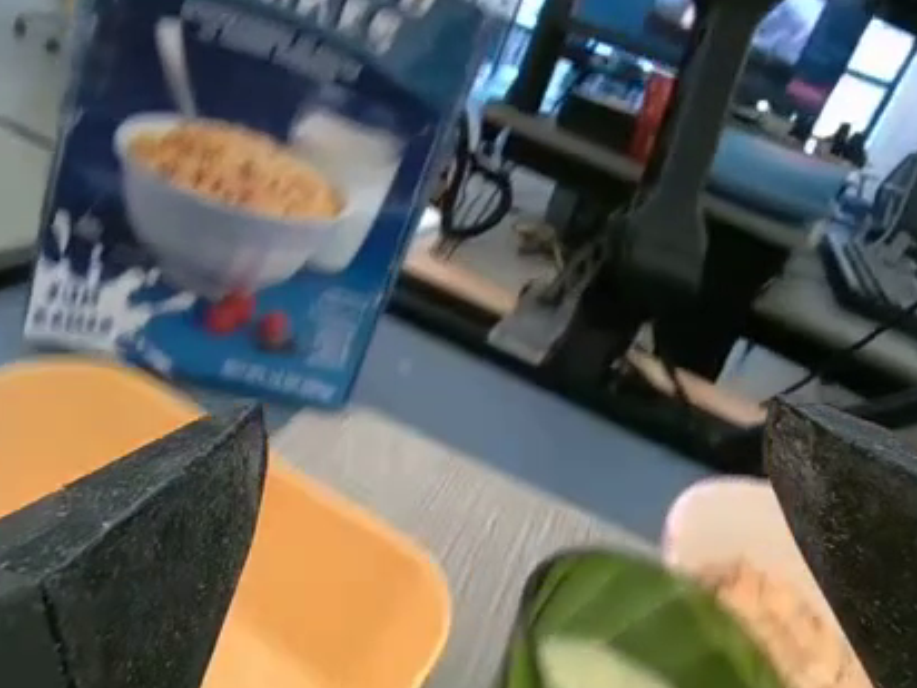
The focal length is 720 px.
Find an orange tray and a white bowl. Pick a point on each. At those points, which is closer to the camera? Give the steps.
Orange tray: pixel (341, 608), depth ≈ 28.1 cm
White bowl: pixel (221, 248), depth ≈ 41.6 cm
Depths: 28.1 < 41.6
Closer to the camera: orange tray
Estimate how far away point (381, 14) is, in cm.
38.8
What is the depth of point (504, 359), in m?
0.604
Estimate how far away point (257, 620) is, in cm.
29.7
